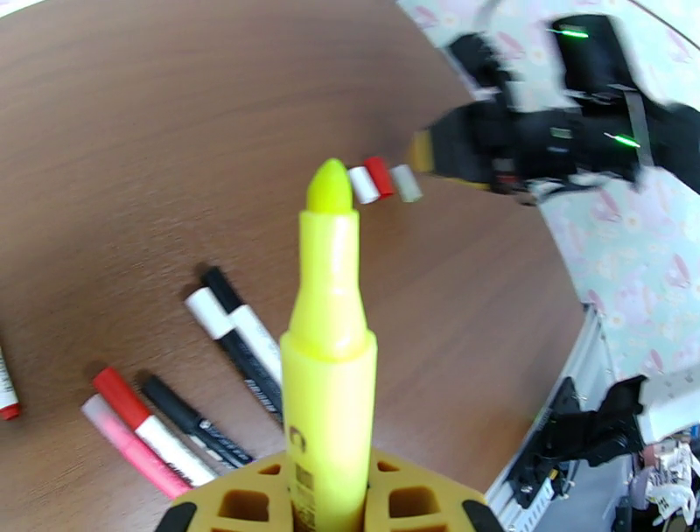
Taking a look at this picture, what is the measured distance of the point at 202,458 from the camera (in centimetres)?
19.7

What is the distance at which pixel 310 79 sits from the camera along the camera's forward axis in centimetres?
34.2

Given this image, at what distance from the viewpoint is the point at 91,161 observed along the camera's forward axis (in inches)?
8.38

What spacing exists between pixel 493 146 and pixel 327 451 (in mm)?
256

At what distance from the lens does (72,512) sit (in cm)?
14.1

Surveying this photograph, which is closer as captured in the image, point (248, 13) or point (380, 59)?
point (248, 13)

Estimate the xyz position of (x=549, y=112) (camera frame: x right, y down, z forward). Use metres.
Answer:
(0.169, -0.129, 0.227)

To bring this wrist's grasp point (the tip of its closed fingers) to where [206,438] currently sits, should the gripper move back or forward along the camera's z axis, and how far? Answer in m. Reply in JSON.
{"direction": "forward", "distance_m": 0.101}

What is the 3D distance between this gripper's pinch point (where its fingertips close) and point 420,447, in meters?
0.221

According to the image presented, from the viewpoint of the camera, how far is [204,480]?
181 mm

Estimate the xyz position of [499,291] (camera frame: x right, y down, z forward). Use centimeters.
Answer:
(18.8, 1.6, 38.9)

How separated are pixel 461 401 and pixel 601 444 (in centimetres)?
18.3

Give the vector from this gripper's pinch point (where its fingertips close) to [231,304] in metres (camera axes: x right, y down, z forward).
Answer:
(-0.066, -0.031, 0.136)

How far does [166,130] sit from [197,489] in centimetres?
26.5

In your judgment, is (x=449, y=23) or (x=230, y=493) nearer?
(x=230, y=493)

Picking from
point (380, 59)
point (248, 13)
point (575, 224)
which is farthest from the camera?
point (575, 224)

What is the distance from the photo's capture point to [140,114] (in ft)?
0.792

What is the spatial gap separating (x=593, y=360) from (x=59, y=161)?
29.24 inches

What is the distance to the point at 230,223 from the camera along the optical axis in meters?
0.256

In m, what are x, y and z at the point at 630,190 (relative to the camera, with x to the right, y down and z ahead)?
(0.492, -0.144, 0.435)

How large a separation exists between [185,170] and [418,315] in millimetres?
225

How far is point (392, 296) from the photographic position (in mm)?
308

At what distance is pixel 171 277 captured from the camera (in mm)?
224

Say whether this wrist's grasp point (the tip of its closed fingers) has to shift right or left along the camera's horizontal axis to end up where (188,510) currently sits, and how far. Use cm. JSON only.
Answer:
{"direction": "left", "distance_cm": 3.0}

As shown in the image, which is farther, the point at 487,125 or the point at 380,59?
the point at 380,59

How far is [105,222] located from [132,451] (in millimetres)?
147

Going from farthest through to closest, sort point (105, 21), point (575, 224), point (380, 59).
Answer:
point (575, 224), point (380, 59), point (105, 21)
